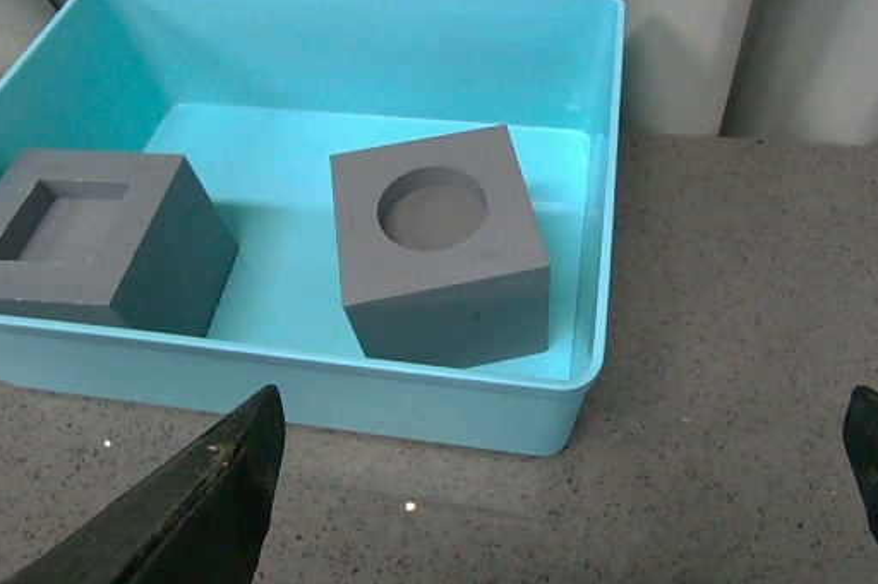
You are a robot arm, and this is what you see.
Locate the box located at 256,76 first; is the square-recess cube located at 110,238 on its left or right side in the image?
Left.
Which way does the box located at 256,76 need to move relative to the camera to reach the square-recess cube located at 110,238, farther or closer?
Closer.
relative to the box located at 256,76, is the square-recess cube located at 110,238 down or up in the photo
Down.
